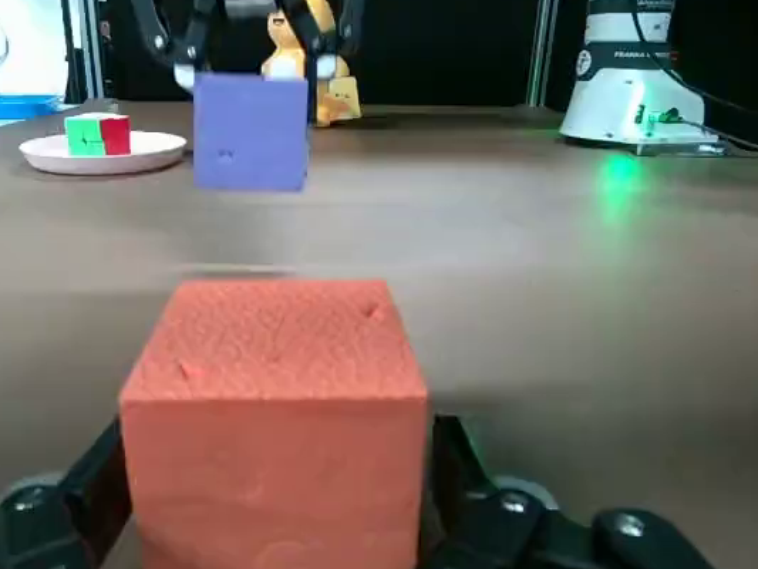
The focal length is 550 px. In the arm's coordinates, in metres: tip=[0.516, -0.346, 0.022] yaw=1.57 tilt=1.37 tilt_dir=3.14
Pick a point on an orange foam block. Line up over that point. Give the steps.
Orange foam block: at (272, 400)
Where the gripper would land: (291, 427)
Gap right in the picture: about -0.001 m
Gap up in the picture: about -0.038 m, ignoring height (the point only appears above the landing spot because of the viewpoint)
Picture right, in the arm's axes = (cos(yaw), sin(yaw)) = (cos(1.57), sin(1.57)) = (0.001, 1.000)
Picture up, in the arm's axes = (-sin(yaw), cos(yaw)) = (-1.000, 0.001)
Move = gap right * picture right + gap up * picture up = -0.001 * (0.001, 1.000) + (-0.038) * (-1.000, 0.001) = (0.038, -0.001) m
Goal = tip + move = (0.516, -0.346) + (0.038, -0.001) = (0.554, -0.347) m
Distance to move = sqrt(0.038^2 + (-0.001)^2) = 0.038 m
Lined up already (within 0.02 m)? 0.038 >= 0.02, so no
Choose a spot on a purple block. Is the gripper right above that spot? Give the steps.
Purple block: at (251, 137)
Where the gripper would land: (291, 427)
Gap right in the picture: about -0.027 m
Gap up in the picture: about 0.135 m
Picture right, in the arm's axes = (cos(yaw), sin(yaw)) = (cos(1.57), sin(1.57)) = (0.001, 1.000)
Picture up, in the arm's axes = (-sin(yaw), cos(yaw)) = (-1.000, 0.001)
Move = gap right * picture right + gap up * picture up = -0.027 * (0.001, 1.000) + 0.135 * (-1.000, 0.001) = (-0.135, -0.027) m
Goal = tip + move = (0.516, -0.346) + (-0.135, -0.027) = (0.381, -0.373) m
Distance to move = sqrt((-0.135)^2 + (-0.027)^2) = 0.138 m
Lined up (within 0.02 m)? 0.138 >= 0.02, so no
